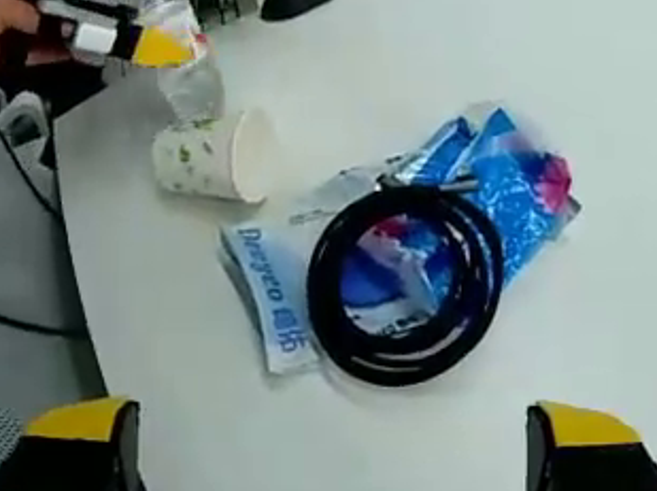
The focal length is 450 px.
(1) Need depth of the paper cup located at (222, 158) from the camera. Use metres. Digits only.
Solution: 0.301
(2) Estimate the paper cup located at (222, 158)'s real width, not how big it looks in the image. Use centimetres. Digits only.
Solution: 5.4
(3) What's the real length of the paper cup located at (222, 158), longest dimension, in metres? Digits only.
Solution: 0.093
